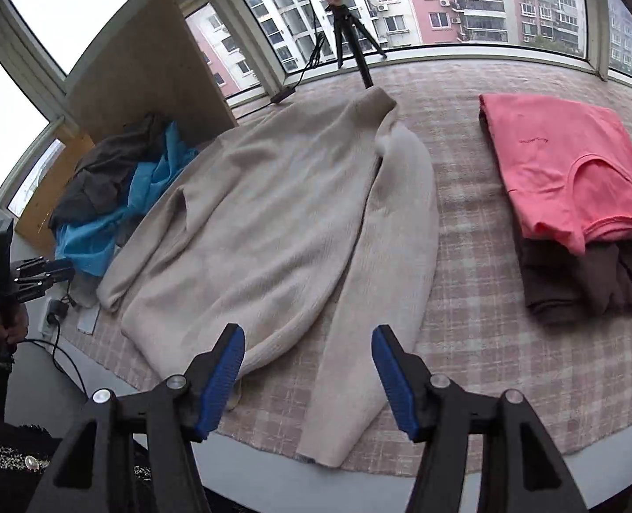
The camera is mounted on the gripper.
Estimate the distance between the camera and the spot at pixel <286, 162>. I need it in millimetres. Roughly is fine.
409
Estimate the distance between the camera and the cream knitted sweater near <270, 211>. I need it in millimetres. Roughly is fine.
369
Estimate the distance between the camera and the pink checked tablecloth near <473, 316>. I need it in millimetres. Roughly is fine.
216
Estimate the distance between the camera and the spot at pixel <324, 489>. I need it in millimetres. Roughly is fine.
176
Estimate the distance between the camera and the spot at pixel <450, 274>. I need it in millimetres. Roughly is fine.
248
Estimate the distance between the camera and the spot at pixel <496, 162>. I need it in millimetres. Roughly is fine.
282
